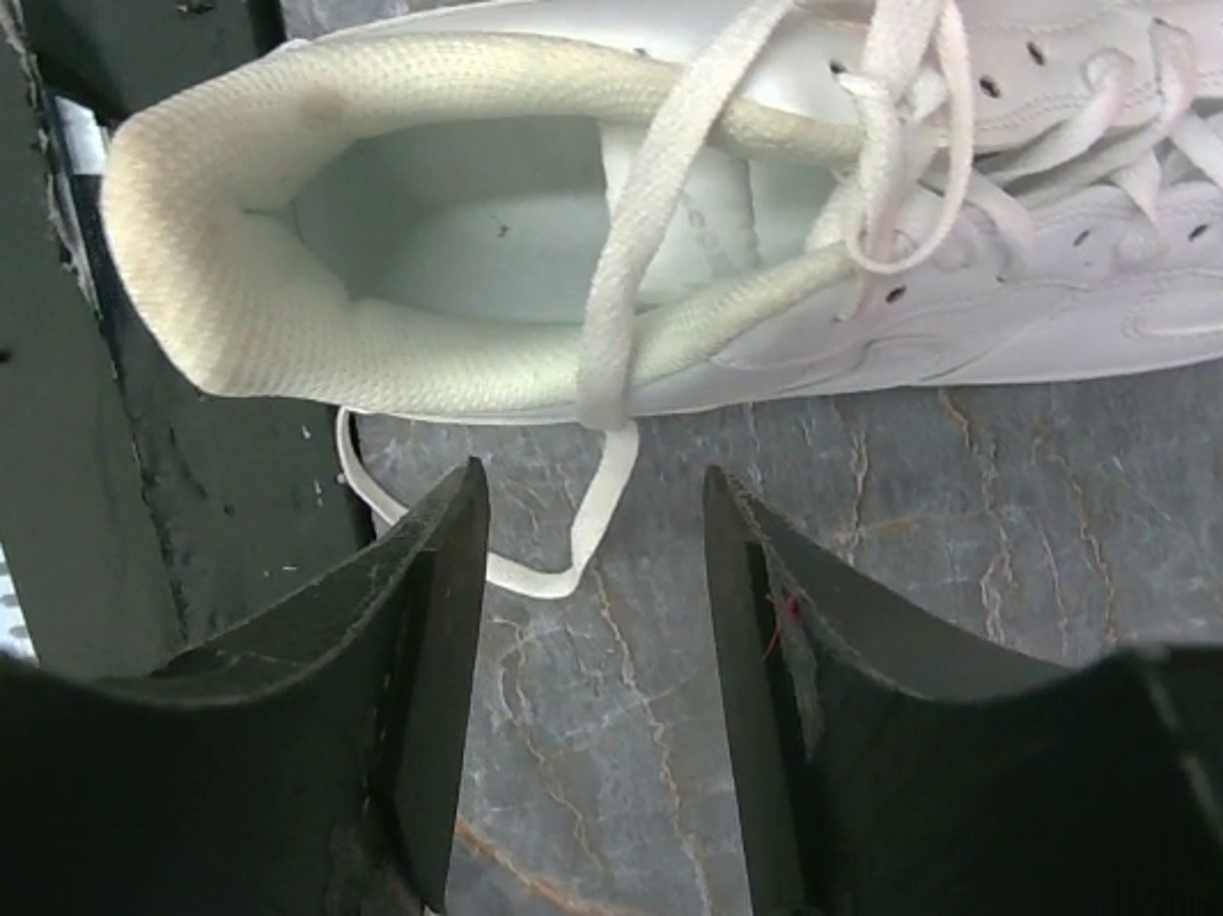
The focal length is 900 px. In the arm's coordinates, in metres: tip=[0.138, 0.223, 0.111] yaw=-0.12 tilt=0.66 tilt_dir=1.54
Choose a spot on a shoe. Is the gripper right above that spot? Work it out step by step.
Shoe: at (882, 164)
Where the gripper would land: (623, 366)
Error right in the picture: about 0.040 m
Error up in the picture: about 0.053 m
Picture right, in the arm's axes = (cos(yaw), sin(yaw)) = (cos(-0.12), sin(-0.12)) = (0.993, -0.120)
Picture up, in the arm's axes = (-sin(yaw), cos(yaw)) = (0.120, 0.993)
Move = error right * picture right + error up * picture up = 0.040 * (0.993, -0.120) + 0.053 * (0.120, 0.993) = (0.046, 0.048) m
Target = tip + move = (0.138, 0.223) + (0.046, 0.048) = (0.184, 0.271) m
Distance to move = sqrt(0.046^2 + 0.048^2) = 0.066 m
Lined up (within 0.02 m)? 0.066 >= 0.02, so no
